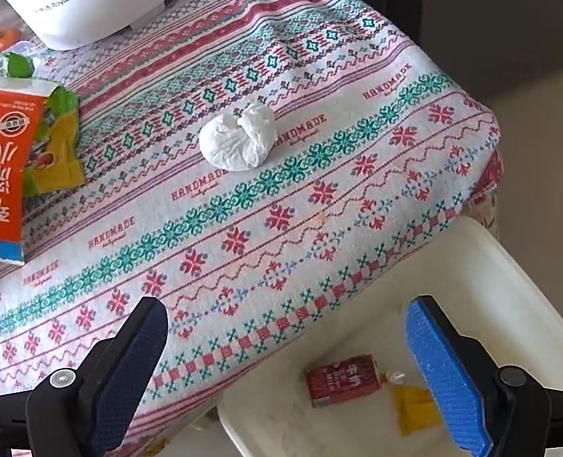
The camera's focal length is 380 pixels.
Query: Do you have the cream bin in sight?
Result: yes
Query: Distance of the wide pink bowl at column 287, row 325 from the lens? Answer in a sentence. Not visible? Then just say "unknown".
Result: unknown
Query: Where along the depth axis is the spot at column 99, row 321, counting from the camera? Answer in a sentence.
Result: From the lens, the spot at column 99, row 321 is about 21.4 cm away.
